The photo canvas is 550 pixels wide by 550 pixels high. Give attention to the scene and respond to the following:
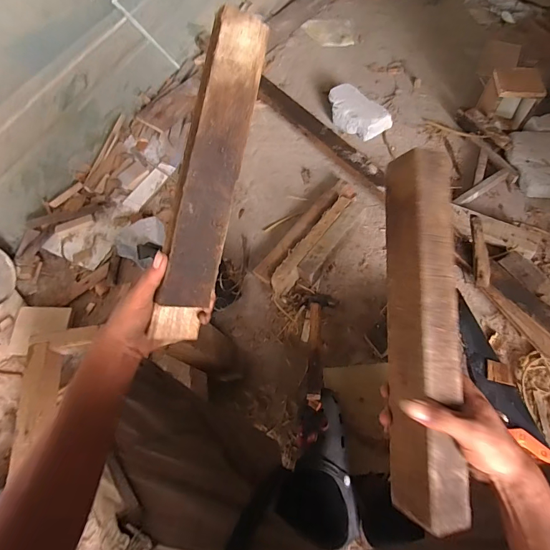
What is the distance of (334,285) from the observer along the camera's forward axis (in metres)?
0.921

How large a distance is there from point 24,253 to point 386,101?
1.182 meters

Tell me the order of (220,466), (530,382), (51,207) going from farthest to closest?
(51,207)
(530,382)
(220,466)

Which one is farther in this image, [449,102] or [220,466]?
[449,102]

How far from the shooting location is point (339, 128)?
110.6 centimetres

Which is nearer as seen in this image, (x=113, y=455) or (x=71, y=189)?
(x=113, y=455)

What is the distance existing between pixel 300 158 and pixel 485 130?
55.5 centimetres

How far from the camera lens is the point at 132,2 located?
117.9 centimetres

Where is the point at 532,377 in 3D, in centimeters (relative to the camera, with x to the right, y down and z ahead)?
(56.5, 22.0, 76.4)

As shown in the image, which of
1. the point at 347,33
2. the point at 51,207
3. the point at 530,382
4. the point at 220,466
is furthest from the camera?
the point at 347,33

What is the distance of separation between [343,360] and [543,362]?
1.444ft

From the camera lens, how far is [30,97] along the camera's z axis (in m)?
1.056

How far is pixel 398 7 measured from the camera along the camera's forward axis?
133.1 centimetres

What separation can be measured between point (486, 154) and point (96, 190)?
3.831ft

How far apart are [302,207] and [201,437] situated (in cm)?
63.1

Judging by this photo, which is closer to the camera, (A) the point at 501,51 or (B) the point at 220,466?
(B) the point at 220,466

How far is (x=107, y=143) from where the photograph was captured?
115.0cm

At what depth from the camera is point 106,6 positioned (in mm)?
1137

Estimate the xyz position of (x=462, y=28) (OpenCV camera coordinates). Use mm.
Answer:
(755, -989, 1269)

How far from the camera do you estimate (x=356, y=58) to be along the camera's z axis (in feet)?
4.030

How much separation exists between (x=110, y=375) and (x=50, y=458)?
82 millimetres

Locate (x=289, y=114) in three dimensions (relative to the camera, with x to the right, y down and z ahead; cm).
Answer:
(4.8, -51.3, 108.6)

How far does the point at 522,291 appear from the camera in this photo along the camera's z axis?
0.793 m
